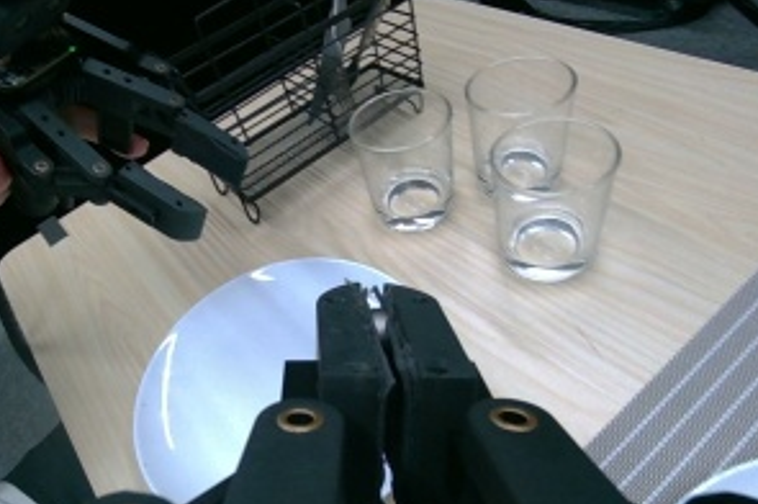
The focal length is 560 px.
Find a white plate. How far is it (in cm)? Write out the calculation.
Position in the image: (211, 379)
Endpoints: (141, 473), (320, 258)
Span in pixels = √((320 − 141)² + (473 − 258)²) = 280 px
True span ≈ 18.9 cm
Distance = focal length × true span / span in pixels = 560 × 18.9 / 280 = 37.8 cm
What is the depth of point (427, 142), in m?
0.373
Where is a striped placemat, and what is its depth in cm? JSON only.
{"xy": [746, 402], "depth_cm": 29.7}
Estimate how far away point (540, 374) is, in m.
0.337
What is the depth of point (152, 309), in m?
0.459
